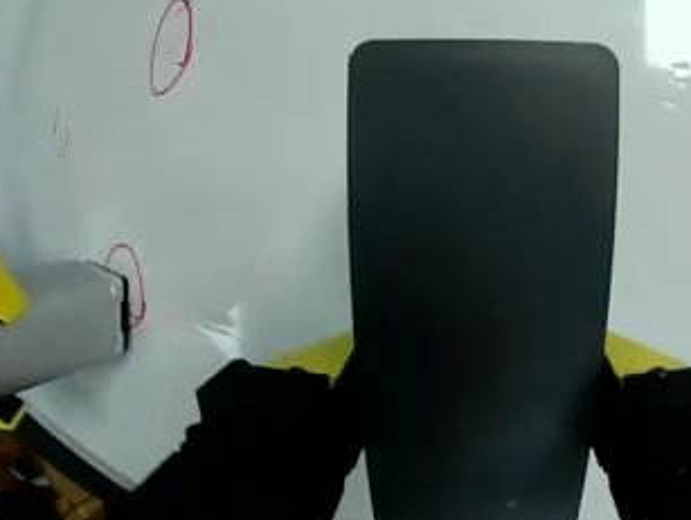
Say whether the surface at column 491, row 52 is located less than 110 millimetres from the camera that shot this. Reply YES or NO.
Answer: YES.
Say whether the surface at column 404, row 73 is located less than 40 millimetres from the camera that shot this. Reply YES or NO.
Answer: NO.
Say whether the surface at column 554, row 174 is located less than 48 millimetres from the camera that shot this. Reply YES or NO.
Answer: NO.
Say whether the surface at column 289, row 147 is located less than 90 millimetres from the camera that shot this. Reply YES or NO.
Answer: NO.
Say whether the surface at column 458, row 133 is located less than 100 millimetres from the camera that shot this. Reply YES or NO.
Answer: YES.
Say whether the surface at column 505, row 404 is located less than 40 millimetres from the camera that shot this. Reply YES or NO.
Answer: NO.
